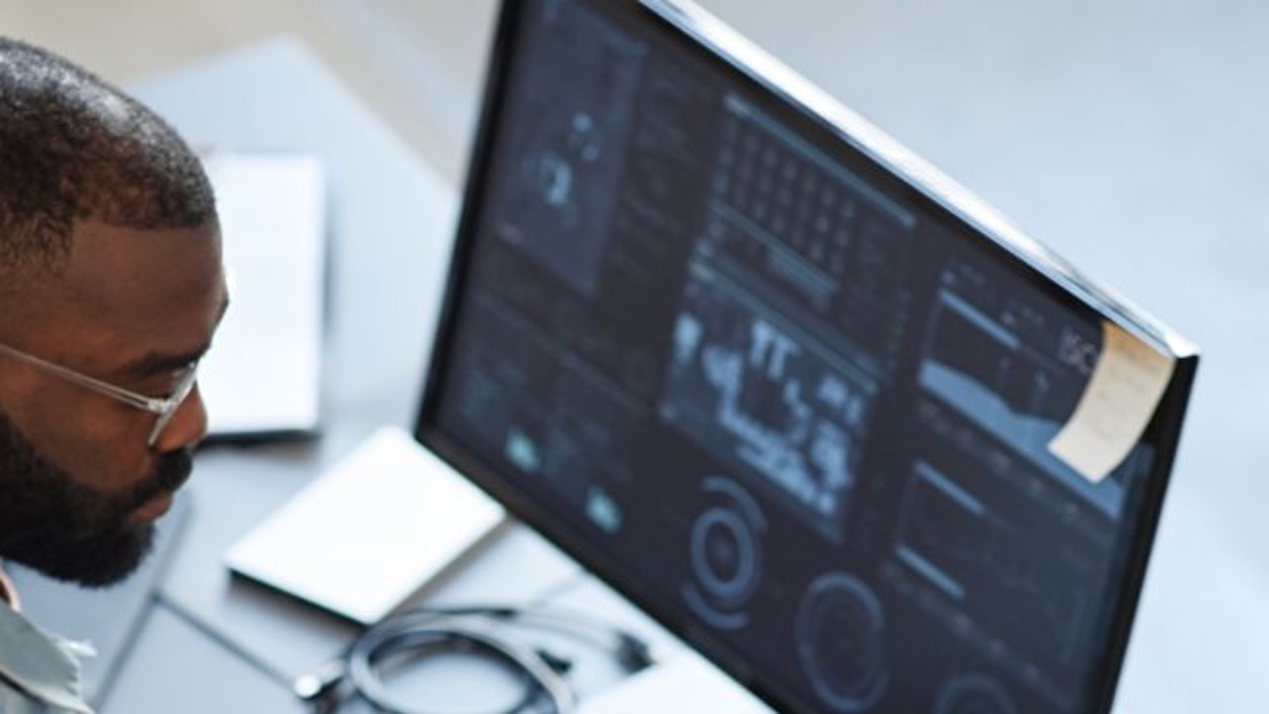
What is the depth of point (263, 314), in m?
3.044
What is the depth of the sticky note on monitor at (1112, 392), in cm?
235.0
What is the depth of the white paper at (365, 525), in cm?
286.1
